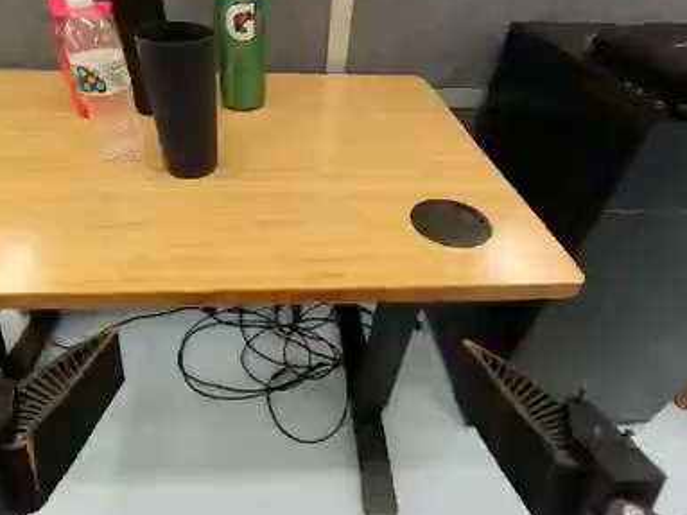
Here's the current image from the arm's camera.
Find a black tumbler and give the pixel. 180,101
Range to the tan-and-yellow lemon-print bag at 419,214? Not found
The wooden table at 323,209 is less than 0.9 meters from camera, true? Yes
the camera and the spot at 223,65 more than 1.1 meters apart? No
